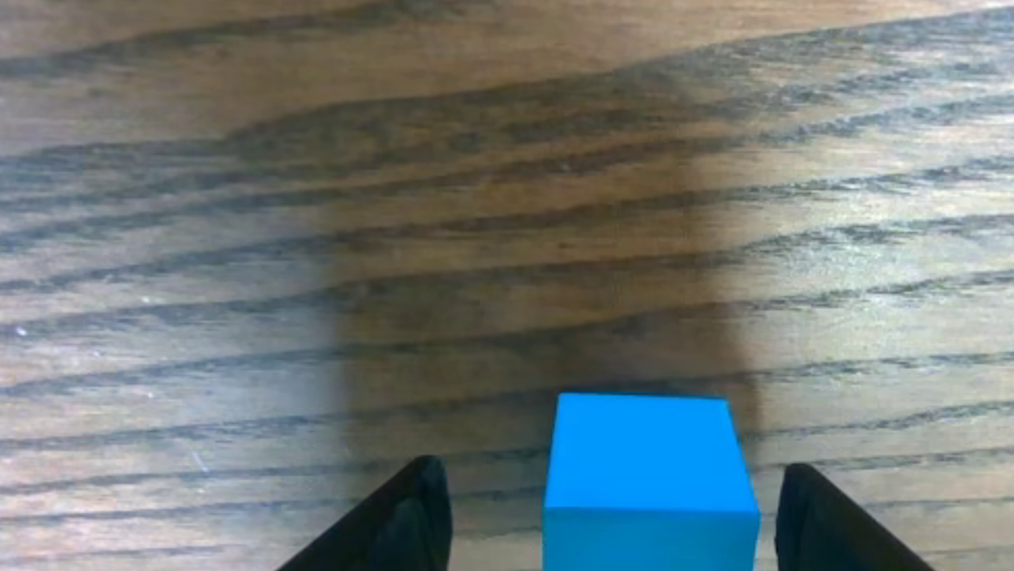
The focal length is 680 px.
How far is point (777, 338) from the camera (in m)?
0.098
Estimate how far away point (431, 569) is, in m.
0.087
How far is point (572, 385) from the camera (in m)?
0.101
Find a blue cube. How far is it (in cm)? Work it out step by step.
Location: (650, 512)
Endpoints: (545, 524), (758, 524)
Size in the image = 758 - 545 = 213 px
Real size ≈ 2.5 cm
Distance from the camera = focal length × real size / size in the image = 680 × 2.5 / 213 = 8.0 cm
